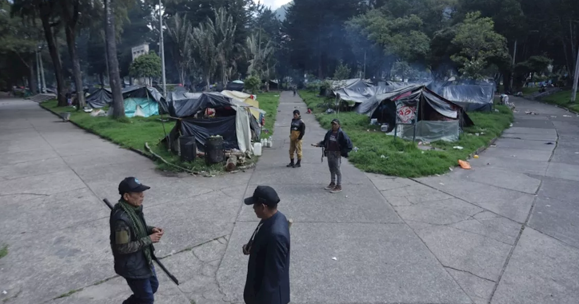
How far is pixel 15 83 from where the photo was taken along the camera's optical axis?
60.1m

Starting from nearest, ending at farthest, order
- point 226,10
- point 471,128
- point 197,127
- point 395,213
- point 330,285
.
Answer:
point 330,285, point 395,213, point 197,127, point 471,128, point 226,10

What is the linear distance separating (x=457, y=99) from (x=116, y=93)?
21821mm

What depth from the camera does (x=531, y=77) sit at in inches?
2320

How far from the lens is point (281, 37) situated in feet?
230

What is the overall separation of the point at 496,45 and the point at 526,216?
96.3 feet

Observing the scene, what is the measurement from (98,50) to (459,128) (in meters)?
62.0

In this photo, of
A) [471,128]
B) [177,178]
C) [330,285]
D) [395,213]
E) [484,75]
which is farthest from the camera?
[484,75]

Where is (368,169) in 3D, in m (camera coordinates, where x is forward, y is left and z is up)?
(10.48, -2.28, -0.50)

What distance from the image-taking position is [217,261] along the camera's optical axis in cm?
523

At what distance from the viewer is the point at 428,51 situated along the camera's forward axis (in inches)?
1633

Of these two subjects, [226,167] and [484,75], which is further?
[484,75]

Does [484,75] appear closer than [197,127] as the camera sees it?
No

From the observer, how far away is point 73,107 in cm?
2839

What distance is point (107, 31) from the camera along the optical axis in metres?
19.7

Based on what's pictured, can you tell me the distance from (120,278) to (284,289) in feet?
9.26

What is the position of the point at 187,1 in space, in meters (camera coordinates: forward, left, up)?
(54.82, 15.85, 23.34)

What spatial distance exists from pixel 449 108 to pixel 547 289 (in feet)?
41.5

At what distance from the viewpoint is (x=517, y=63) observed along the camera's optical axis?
4278 centimetres

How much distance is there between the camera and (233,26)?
4914cm

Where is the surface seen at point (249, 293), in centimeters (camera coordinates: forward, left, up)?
(307, 34, -120)

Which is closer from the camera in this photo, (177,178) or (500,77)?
(177,178)

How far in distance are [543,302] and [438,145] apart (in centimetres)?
992
